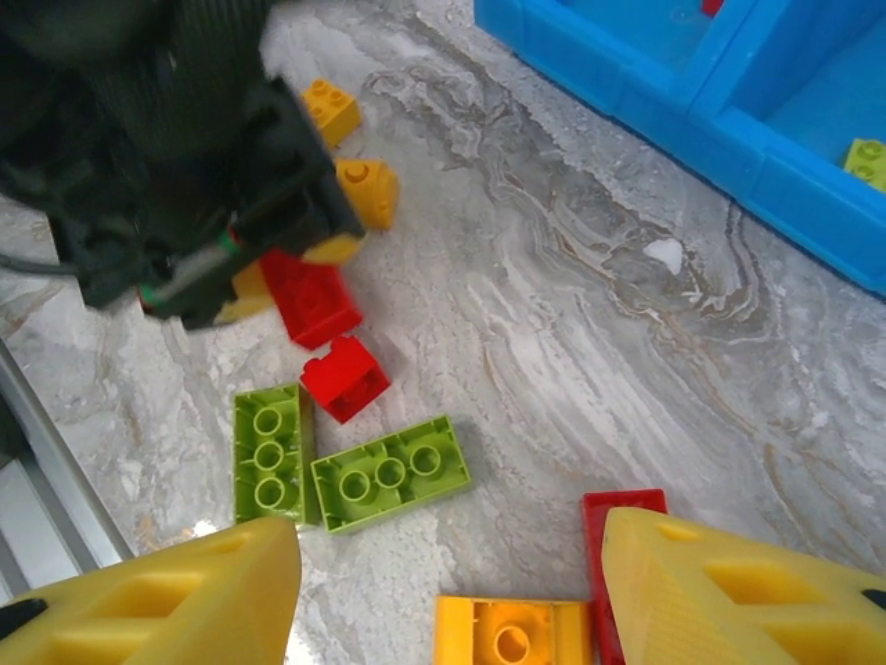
On which side of the orange brick seen at (x=512, y=635) does the gripper appear in the picture, right or left? left
Tell me: left or right, which way does the loose bricks seen at (x=391, y=474) have to move in this photo to be in line with the gripper? right
In image coordinates, must the loose bricks seen at (x=391, y=474) move up or down to reach the orange brick seen at (x=512, y=635)? down
